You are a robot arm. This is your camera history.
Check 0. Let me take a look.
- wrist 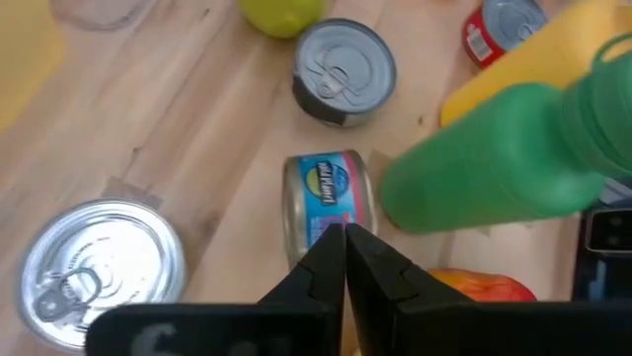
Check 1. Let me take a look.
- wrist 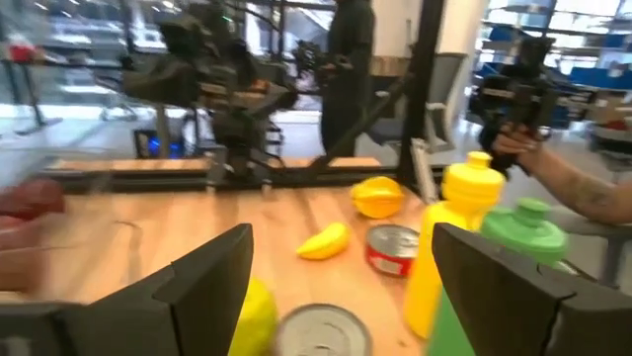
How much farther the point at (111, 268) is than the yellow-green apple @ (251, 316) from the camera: 5.3 inches.
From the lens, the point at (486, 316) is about 3.1 inches away.
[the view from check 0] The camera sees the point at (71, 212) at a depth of 7.3 inches.
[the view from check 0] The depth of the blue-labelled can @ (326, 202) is 7.0 inches.
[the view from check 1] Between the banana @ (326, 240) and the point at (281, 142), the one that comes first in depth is the banana @ (326, 240).
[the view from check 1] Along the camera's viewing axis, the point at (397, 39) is 176.0 inches out.
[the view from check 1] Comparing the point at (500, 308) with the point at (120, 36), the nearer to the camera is the point at (500, 308).
